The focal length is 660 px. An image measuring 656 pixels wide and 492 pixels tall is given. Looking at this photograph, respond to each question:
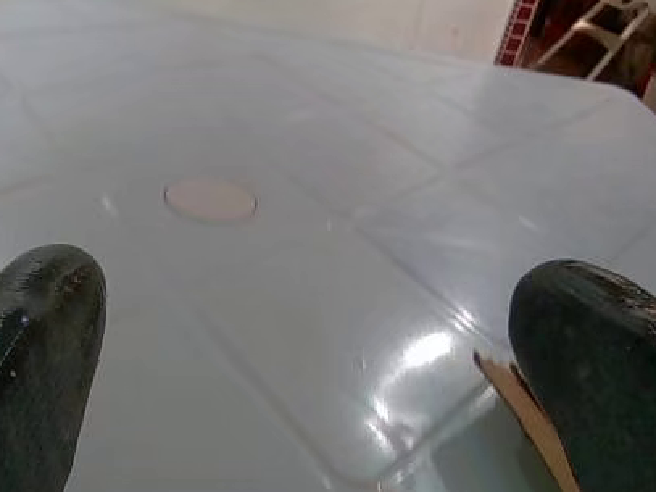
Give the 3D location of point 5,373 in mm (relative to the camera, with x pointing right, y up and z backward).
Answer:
(-33, -13, -64)

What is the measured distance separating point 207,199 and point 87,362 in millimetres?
253

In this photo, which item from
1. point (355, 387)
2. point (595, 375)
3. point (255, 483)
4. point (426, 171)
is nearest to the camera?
point (595, 375)

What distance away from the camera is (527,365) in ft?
0.34

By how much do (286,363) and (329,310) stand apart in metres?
0.04

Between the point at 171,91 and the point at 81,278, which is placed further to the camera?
the point at 171,91

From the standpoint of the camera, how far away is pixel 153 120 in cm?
41.8

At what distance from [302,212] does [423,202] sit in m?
0.08

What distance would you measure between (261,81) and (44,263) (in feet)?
1.52

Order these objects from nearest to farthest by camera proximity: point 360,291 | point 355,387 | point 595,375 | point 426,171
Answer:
point 595,375 → point 355,387 → point 360,291 → point 426,171

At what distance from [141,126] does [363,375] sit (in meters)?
0.24

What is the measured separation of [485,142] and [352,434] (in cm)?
33.8

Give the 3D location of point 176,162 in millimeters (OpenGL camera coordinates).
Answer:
(-88, 48, -371)

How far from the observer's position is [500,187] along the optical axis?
0.44m

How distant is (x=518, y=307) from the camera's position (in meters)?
0.11

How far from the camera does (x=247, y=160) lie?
393 mm

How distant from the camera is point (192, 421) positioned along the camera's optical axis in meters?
0.21

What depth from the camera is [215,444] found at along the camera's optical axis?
0.669ft

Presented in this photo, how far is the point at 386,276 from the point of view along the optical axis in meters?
0.31

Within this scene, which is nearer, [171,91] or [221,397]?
[221,397]

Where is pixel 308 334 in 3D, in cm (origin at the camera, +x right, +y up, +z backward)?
(-0.8, -3.5, -26.1)

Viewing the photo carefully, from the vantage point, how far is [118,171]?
34.6cm
